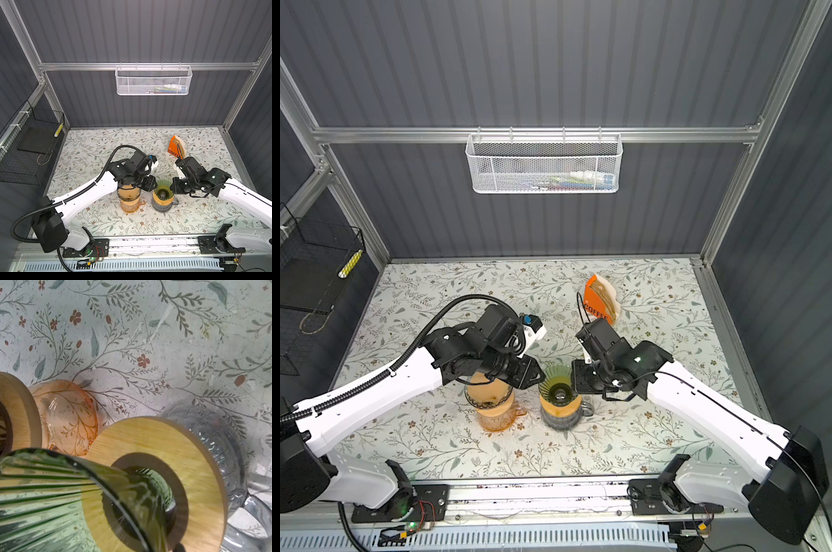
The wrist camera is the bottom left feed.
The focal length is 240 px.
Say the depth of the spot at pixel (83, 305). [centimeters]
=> Approximately 29.5 cm.
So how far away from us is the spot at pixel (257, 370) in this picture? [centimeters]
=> Somewhere near 20.2 cm.
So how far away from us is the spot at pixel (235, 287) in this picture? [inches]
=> The camera is 8.1 in from the spot at pixel (235, 287).
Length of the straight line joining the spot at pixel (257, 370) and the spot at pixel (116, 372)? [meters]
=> Approximately 0.150 m.
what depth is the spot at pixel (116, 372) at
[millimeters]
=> I'd estimate 280 mm.
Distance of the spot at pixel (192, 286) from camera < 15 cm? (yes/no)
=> no
